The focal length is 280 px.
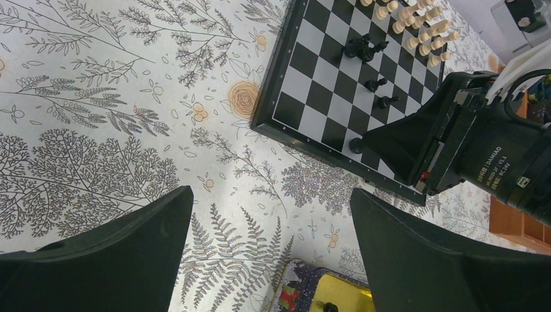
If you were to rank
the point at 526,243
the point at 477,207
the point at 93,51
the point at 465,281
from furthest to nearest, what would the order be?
the point at 526,243 → the point at 477,207 → the point at 93,51 → the point at 465,281

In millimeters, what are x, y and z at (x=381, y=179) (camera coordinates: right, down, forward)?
(133, 26, 355)

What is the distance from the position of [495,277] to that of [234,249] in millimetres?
240

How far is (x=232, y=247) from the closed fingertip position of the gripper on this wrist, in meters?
0.141

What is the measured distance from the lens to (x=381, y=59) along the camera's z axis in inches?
14.76

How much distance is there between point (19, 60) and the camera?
0.200 m

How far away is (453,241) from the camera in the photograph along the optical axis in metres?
0.078

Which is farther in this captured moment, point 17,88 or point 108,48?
point 108,48

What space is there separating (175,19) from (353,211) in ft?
0.776

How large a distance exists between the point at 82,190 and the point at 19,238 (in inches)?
1.87

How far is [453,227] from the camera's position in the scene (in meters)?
0.455

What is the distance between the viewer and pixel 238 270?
26.8 cm

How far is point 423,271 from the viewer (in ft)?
0.257

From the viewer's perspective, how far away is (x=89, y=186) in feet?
0.705

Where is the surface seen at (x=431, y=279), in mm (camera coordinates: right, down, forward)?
(41, 32, 74)

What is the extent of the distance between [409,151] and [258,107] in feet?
0.497

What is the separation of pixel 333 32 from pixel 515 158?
0.767ft

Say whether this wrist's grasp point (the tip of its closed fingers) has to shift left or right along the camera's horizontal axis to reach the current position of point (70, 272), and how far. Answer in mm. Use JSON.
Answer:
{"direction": "left", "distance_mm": 43}

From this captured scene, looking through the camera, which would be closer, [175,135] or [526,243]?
[175,135]

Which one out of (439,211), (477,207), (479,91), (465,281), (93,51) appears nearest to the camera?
(465,281)

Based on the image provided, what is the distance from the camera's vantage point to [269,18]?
311mm

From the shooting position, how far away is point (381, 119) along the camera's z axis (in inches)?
14.29

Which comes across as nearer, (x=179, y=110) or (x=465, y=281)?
(x=465, y=281)

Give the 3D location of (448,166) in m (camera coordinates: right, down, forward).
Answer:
(0.130, 0.005, 0.211)

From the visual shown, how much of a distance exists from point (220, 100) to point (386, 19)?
27.4cm

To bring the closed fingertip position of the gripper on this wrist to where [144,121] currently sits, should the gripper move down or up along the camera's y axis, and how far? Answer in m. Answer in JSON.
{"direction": "up", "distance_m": 0.051}

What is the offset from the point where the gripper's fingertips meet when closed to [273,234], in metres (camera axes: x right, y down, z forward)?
(-0.001, 0.060, 0.141)
